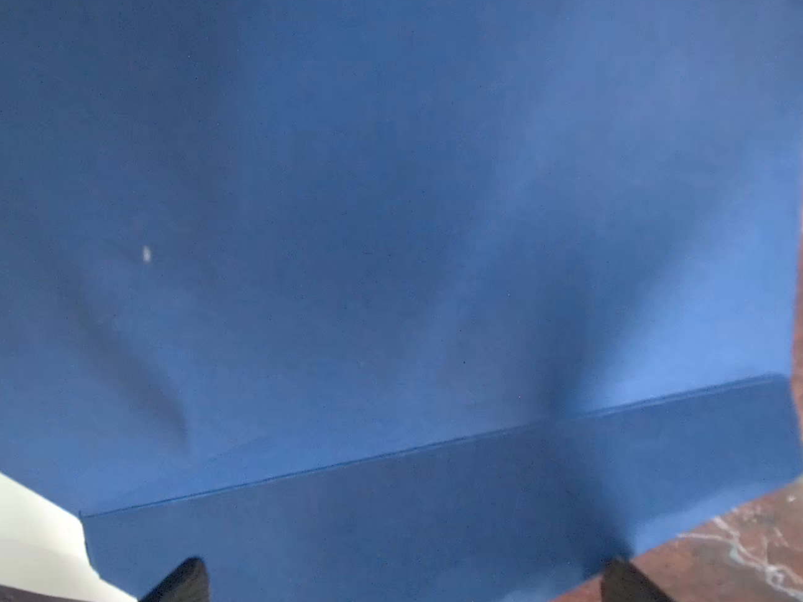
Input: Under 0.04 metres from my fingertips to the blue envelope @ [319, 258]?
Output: no
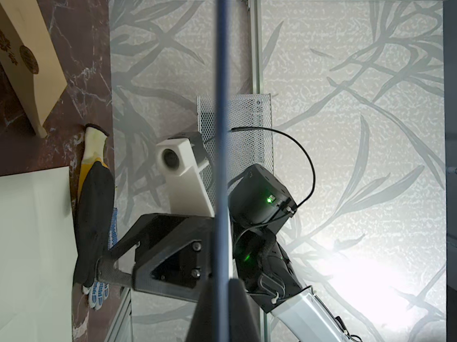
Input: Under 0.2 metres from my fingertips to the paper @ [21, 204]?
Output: no
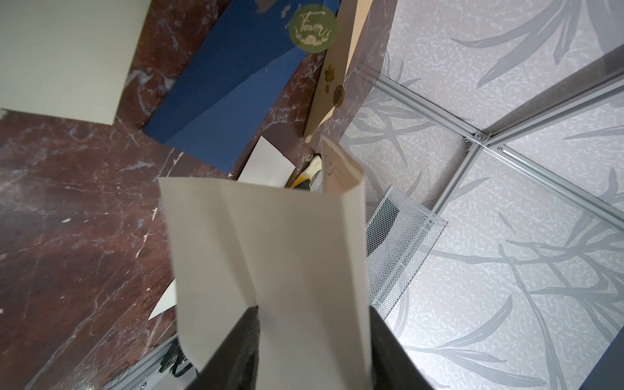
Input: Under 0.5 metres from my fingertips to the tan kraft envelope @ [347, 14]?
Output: yes
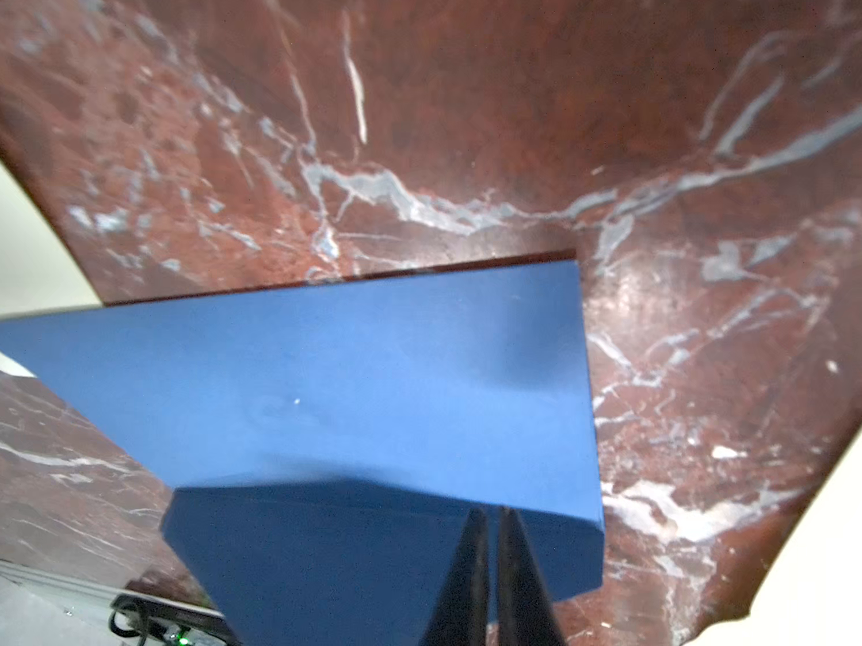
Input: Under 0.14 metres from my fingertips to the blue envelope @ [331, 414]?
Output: yes
